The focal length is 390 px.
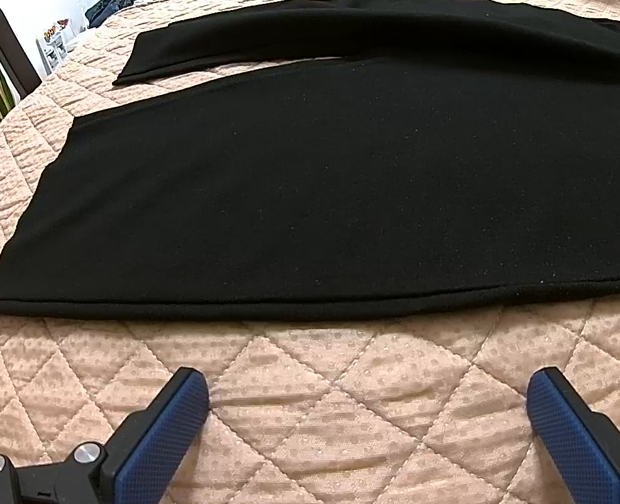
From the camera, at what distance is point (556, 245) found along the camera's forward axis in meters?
0.125

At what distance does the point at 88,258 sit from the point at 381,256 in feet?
0.412

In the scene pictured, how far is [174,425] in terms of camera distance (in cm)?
9.1

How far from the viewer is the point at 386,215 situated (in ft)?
0.475

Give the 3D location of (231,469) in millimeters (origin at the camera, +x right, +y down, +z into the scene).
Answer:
(-25, 62, 98)

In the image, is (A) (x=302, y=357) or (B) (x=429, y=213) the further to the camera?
(B) (x=429, y=213)

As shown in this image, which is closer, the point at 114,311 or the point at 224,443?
the point at 224,443

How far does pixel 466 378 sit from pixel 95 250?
156mm

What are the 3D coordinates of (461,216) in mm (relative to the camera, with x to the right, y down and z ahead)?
(58, -14, 140)

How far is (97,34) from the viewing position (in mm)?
421

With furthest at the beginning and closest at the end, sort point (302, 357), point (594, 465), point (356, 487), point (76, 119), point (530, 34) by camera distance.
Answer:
point (76, 119), point (530, 34), point (302, 357), point (356, 487), point (594, 465)

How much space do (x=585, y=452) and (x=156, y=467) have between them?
0.101m

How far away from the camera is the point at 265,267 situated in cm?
13.7

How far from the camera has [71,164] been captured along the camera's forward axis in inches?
8.05

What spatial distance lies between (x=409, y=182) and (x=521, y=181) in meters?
0.051

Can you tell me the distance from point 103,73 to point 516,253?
36.8 centimetres

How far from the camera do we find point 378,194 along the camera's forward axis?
152 mm

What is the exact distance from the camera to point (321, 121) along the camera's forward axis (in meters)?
0.188

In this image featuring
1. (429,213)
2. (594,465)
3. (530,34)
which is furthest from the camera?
(530,34)

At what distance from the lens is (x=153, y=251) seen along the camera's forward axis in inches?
5.87

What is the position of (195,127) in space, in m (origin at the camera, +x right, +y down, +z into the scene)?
(-0.065, -0.069, 0.202)

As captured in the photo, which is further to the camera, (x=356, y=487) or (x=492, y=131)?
(x=492, y=131)

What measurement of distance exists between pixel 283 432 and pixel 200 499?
3.3 centimetres
